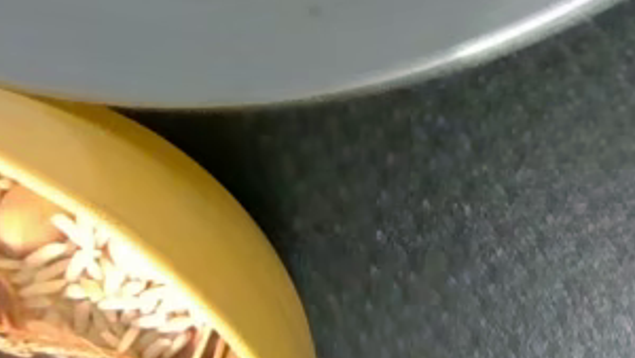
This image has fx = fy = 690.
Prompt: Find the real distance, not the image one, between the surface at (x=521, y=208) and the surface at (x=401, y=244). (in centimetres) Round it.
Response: 2 centimeters

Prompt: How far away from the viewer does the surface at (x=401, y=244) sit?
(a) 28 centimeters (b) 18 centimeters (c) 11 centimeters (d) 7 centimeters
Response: c

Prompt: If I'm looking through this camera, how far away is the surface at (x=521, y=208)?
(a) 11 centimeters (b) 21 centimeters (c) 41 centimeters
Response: a

